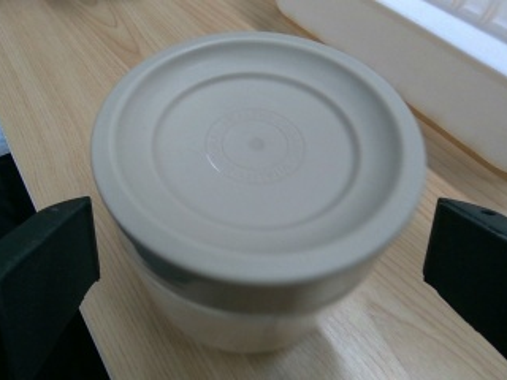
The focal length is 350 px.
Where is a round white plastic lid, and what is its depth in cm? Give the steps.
Pixel: (259, 157)
Opposite edges: (92, 158), (423, 158)
Size in the image = 423 - 92 = 331 px
Actual size ~ 9.1 cm
Distance = focal length * actual size / size in the image = 350 * 9.1 / 331 = 9.6 cm
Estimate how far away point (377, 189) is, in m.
0.09
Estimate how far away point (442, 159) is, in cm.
18.9
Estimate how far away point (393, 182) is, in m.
0.09
